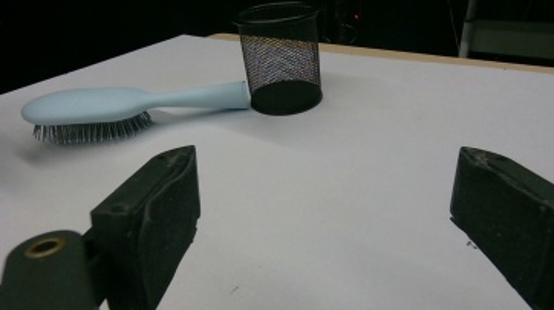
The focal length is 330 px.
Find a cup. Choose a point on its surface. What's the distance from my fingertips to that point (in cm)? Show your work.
Where the fingertips would meet: at (322, 162), depth ≈ 11.2 cm
Cup: at (279, 55), depth ≈ 32.0 cm
Forward = object depth − fingertip depth = 32.0 − 11.2 = 20.8 cm
Right of the fingertips ≈ -2.5 cm
Down from the fingertips ≈ -9.0 cm
Total distance = √(forward² + right² + down²) = √(20.8² + (-2.5)² + (-9.0)²) = 22.8 cm
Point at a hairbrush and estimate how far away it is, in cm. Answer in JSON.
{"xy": [103, 104], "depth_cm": 32.5}
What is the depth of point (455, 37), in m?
1.627
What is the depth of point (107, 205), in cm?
6.5
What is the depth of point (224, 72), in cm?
48.0
